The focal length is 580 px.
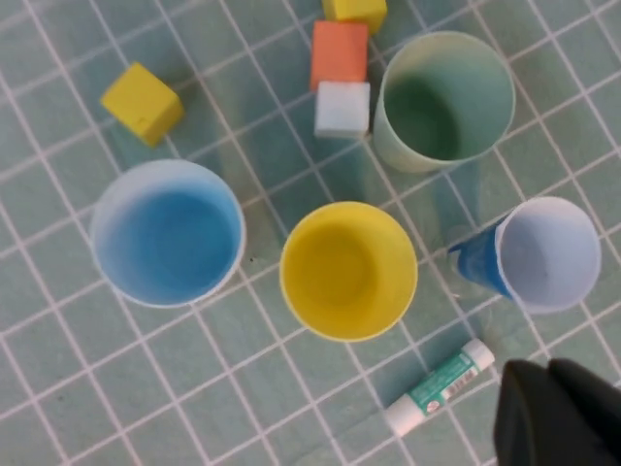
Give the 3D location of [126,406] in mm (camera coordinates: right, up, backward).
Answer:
(-121, -113, -405)

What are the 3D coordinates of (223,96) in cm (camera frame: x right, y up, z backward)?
(-5.8, 10.5, -42.5)

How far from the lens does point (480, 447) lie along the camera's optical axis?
16.50 inches

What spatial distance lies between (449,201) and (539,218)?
118 millimetres

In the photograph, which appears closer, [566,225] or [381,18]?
[566,225]

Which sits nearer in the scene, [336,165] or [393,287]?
[393,287]

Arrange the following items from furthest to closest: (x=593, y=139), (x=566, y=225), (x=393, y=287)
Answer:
(x=593, y=139)
(x=393, y=287)
(x=566, y=225)

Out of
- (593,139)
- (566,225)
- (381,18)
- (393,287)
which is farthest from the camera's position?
(593,139)

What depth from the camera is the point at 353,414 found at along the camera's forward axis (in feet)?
1.356

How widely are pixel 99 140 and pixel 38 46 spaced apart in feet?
0.266

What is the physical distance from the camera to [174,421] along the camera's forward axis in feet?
1.333

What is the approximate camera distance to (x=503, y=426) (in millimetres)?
111

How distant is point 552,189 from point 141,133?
297 millimetres

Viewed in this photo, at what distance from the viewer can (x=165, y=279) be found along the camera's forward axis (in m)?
0.375

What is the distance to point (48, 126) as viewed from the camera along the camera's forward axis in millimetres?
416

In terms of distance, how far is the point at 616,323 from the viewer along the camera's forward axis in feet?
1.422

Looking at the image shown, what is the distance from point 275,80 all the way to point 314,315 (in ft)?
0.585

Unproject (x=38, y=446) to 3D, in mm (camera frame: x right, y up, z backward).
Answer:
(-180, -139, -401)

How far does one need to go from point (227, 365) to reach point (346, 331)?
0.350 feet

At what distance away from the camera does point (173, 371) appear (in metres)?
0.408

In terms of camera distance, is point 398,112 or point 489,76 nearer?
point 489,76

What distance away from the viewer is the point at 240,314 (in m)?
0.413

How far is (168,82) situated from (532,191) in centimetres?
27.8
